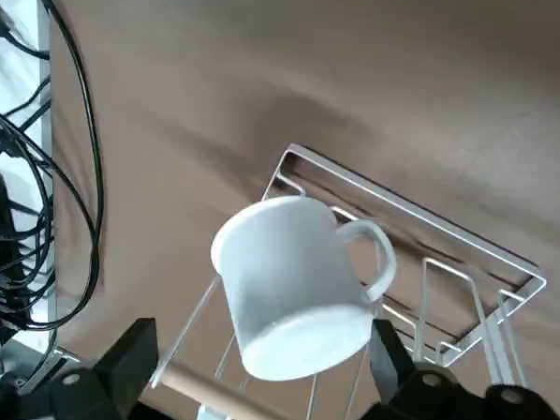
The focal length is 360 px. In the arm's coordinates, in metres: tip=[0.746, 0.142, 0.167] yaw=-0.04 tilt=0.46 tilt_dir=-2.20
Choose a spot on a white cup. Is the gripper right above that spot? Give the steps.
White cup: pixel (298, 291)
Spot straight below the gripper: (266, 324)
Offset right in the picture ≈ 0.012 m
Offset up in the picture ≈ 0.011 m
Picture right, in the arm's axes = (cos(yaw), sin(yaw)) = (cos(-0.04), sin(-0.04)) = (0.999, -0.040)
Picture up, in the arm's axes = (-sin(yaw), cos(yaw)) = (0.040, 0.999)
Move = offset right · picture right + offset up · picture up = 0.012 · (0.999, -0.040) + 0.011 · (0.040, 0.999) = (0.012, 0.011) m
Goal = tip + move = (0.746, 0.142) + (0.012, 0.011) = (0.758, 0.153) m
Length of the move = √(0.012² + 0.011²) = 0.016 m
Lined up (within 0.02 m)? 0.016 < 0.02, so yes
